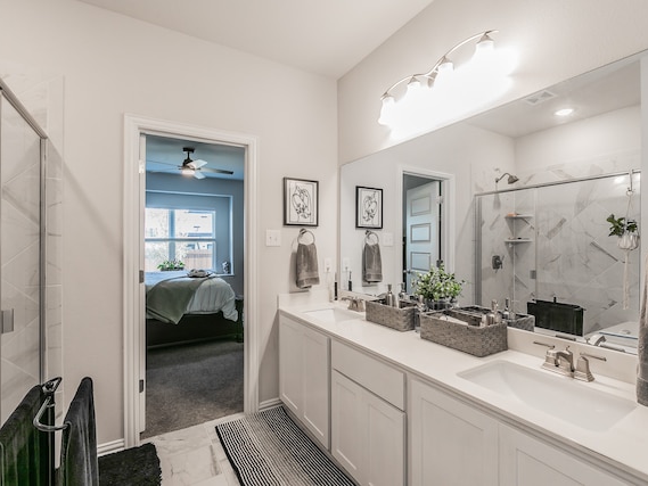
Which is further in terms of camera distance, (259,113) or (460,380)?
(259,113)

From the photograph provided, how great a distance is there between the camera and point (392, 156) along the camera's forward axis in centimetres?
220

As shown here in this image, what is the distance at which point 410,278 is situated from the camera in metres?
2.09

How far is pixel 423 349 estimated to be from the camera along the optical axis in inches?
56.8

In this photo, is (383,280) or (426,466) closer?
(426,466)

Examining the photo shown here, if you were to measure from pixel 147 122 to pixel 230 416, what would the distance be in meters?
2.07

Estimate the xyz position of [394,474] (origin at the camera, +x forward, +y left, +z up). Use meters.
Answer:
(1.30, -0.29, -0.93)

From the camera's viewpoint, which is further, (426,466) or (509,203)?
(509,203)

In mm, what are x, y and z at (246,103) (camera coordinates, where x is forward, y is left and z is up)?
(2355, 564, 1024)

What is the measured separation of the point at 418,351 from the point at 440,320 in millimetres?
202

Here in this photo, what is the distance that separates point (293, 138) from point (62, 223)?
159 centimetres

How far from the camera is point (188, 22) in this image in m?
2.03

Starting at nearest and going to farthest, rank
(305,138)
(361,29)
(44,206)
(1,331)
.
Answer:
(1,331), (44,206), (361,29), (305,138)

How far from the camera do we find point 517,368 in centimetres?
125

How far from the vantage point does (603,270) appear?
1194 millimetres

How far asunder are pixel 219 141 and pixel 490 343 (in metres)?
2.05

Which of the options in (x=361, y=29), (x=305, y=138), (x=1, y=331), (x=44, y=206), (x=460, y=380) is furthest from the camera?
(x=305, y=138)

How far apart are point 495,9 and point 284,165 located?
61.7 inches

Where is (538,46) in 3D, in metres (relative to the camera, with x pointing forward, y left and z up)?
(1.37, -0.91, 0.84)

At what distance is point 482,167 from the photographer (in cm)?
161

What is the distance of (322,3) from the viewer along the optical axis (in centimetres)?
187

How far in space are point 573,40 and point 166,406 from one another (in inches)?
126

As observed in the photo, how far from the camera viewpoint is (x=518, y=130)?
1.46m
